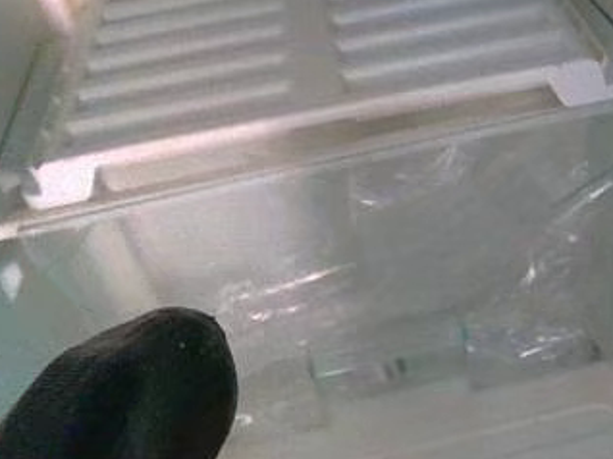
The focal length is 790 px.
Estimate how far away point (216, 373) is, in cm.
9.7
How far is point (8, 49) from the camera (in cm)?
48.0
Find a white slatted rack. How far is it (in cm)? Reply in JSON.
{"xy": [211, 56], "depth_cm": 44.8}
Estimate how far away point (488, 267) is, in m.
0.495
